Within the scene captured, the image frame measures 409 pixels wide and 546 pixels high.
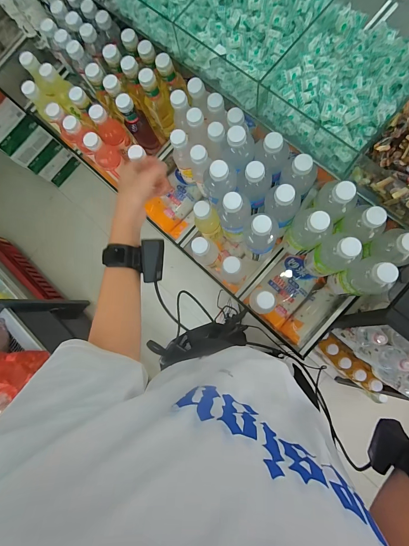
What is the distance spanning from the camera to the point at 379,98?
549 millimetres

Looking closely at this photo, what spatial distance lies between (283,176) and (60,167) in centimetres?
163.8

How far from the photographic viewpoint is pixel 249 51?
618 mm

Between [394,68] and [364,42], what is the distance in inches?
3.89

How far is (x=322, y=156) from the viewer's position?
1.880 ft

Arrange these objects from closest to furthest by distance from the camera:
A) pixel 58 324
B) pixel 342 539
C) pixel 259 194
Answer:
1. pixel 342 539
2. pixel 259 194
3. pixel 58 324

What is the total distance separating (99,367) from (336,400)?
142.5 centimetres

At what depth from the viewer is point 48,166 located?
1.687m

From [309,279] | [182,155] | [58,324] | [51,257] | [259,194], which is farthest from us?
[51,257]

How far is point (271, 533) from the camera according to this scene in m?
0.181

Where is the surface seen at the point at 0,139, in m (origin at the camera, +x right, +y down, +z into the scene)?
(-1.006, -0.658, 1.374)

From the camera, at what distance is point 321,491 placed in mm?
245

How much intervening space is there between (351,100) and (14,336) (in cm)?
136.5

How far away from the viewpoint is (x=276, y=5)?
611mm

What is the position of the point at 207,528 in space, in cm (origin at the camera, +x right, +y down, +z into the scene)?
(0.2, 15.5, 16.8)

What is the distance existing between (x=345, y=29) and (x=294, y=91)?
207 mm

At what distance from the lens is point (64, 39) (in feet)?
2.385

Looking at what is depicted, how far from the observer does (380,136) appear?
523mm

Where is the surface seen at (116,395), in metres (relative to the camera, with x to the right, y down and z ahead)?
(-0.084, 0.118, 0.268)

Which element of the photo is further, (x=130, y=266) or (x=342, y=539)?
(x=130, y=266)

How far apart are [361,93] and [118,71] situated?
601 millimetres

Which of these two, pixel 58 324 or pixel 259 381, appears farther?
pixel 58 324

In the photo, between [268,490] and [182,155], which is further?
[182,155]
